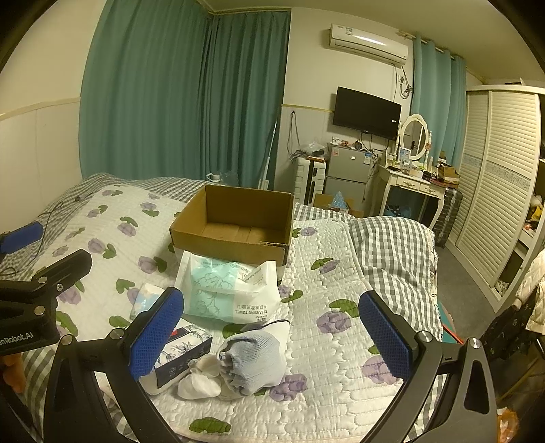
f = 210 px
Comparing the floral tissue pack seen at 183,354 with the small blue tissue pack seen at 144,300, the nearer to the camera is the floral tissue pack.
Comparing the small fridge seen at 347,170 with the open cardboard box seen at 234,224, the nearer to the camera is the open cardboard box.
Comparing the dressing table seen at 412,180 with point 289,136, the nearer to the camera is the dressing table seen at 412,180.
Comparing point 323,299 with point 321,72, the nearer to the camera is point 323,299.
Comparing point 352,82 with point 302,211, the nearer to the camera is point 302,211.
Point 399,73 lies at roughly 152 cm from the camera.
From the viewpoint of this photo, point 287,75 is 181 cm away.
